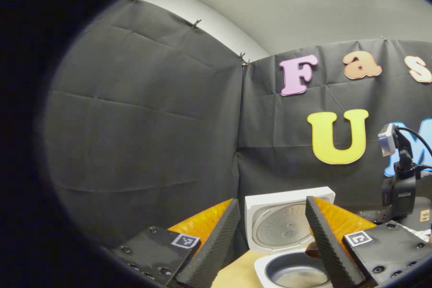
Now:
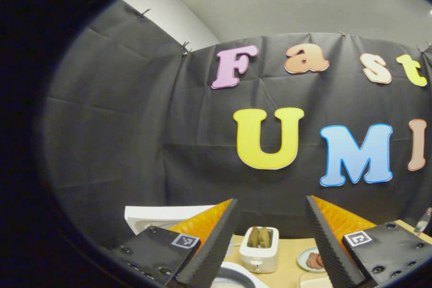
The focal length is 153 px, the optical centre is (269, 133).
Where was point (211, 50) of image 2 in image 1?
[271, 60]
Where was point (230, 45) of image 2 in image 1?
[289, 55]
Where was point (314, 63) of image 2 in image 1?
[369, 69]
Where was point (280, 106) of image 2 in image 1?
[348, 109]
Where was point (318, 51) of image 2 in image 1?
[370, 58]
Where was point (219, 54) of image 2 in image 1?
[282, 64]
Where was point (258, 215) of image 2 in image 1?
hidden
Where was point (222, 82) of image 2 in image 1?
[291, 89]
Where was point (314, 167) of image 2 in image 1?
[379, 160]
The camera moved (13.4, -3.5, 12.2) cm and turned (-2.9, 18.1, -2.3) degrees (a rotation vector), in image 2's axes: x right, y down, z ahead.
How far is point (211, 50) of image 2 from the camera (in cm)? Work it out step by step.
Same point in image 1: (271, 60)
Lens distortion: too large to triangulate
Estimated depth ≈ 93.6 cm
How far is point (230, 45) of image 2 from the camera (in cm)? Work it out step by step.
Same point in image 1: (289, 55)
Lens distortion: too large to triangulate
Estimated depth ≈ 91.6 cm
